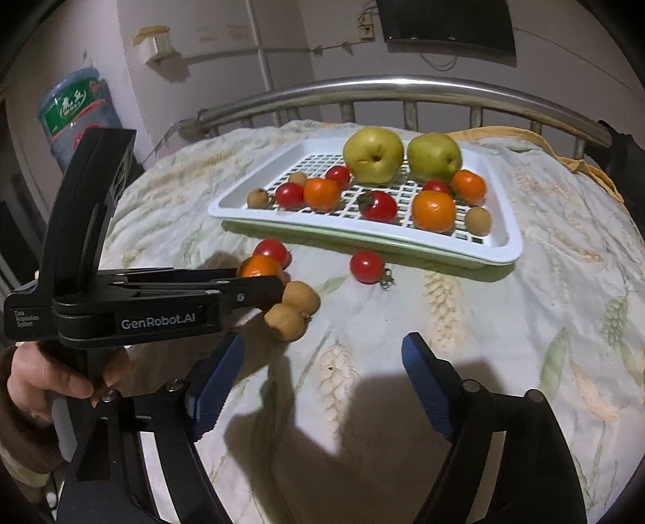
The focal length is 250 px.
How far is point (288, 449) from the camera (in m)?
0.110
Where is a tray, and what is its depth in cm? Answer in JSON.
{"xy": [314, 155], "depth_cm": 39.3}
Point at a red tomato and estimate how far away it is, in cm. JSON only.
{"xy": [272, 248], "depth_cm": 20.5}
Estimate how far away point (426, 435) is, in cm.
10.2
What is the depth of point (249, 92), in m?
0.848
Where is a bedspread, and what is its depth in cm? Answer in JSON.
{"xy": [323, 432], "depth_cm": 11.5}
